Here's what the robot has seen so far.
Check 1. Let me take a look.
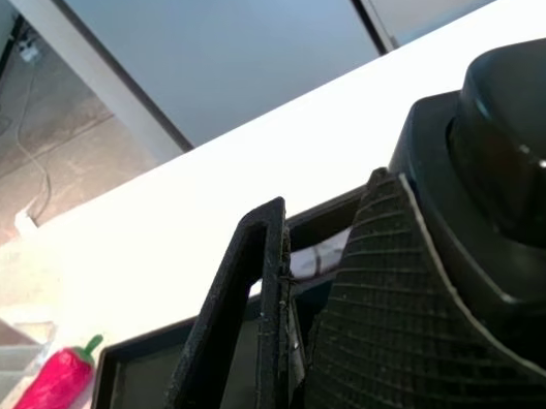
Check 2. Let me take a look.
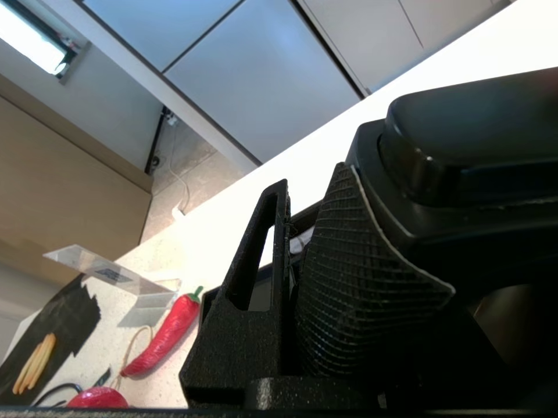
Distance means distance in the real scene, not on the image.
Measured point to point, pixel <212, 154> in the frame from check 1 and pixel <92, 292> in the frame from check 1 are 16 centimetres apart.
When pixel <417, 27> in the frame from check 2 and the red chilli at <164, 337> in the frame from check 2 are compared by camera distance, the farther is pixel <417, 27> in the frame from check 2.
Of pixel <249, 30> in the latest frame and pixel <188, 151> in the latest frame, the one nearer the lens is pixel <249, 30> in the latest frame.
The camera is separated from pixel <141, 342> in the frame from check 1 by 47 centimetres.
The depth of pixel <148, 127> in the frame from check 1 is 202 centimetres.
